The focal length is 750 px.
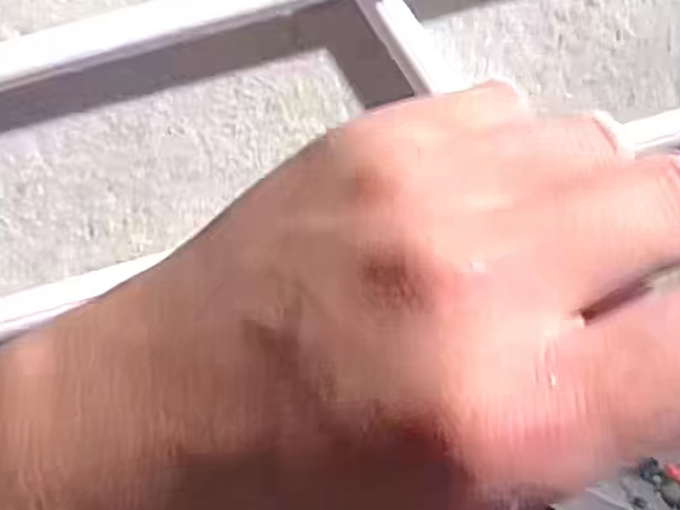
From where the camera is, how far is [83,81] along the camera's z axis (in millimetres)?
481

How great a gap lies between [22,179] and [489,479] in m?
0.451

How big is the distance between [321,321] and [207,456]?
0.031 m

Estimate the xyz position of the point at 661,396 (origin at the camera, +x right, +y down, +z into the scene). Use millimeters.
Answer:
(49, 22, 113)

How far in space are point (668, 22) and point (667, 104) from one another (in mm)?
57

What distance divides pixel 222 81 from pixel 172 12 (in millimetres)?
52

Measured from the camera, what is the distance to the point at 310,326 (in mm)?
131

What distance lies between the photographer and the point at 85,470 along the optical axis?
15.3cm

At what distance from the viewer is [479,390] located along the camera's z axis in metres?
0.114

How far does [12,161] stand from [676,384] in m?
0.467

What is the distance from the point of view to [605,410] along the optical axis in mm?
113

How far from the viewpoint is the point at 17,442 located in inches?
6.33

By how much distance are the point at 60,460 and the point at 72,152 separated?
0.373m

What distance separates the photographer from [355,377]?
12.4 centimetres

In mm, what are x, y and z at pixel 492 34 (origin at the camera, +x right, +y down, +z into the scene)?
(102, -147, 483)

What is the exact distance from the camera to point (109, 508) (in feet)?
0.497

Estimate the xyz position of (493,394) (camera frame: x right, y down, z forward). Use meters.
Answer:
(0.023, 0.021, 0.114)

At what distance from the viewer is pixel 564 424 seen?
0.113m
